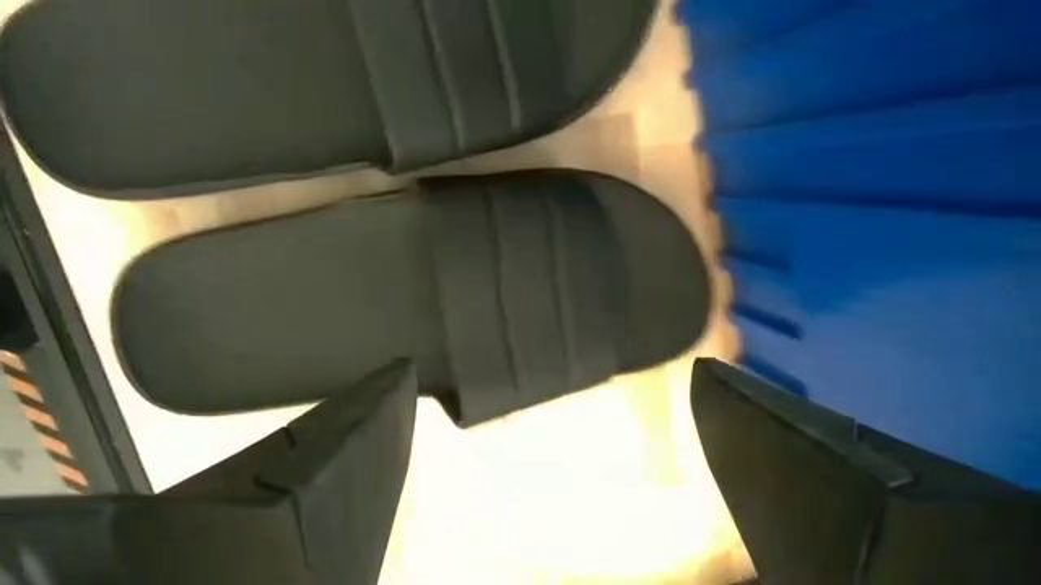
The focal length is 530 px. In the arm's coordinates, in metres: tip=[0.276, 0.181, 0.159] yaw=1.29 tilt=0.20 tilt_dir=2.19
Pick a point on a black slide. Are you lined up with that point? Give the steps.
Black slide: pixel (518, 278)
Spot straight below the gripper: (507, 275)
Error right in the picture ≈ 0.005 m
Error up in the picture ≈ -0.002 m
Picture right, in the arm's axes = (cos(yaw), sin(yaw)) = (cos(1.29), sin(1.29)) = (0.277, 0.961)
Picture up, in the arm's axes = (-sin(yaw), cos(yaw)) = (-0.961, 0.277)
Move = error right × picture right + error up × picture up = 0.005 × (0.277, 0.961) + (-0.002) × (-0.961, 0.277) = (0.003, 0.004) m
New position = tip + move = (0.276, 0.181) + (0.003, 0.004) = (0.279, 0.185) m
Distance to move = √(0.003² + 0.004²) = 0.005 m
Lined up (within 0.02 m)? 0.005 < 0.02, so yes
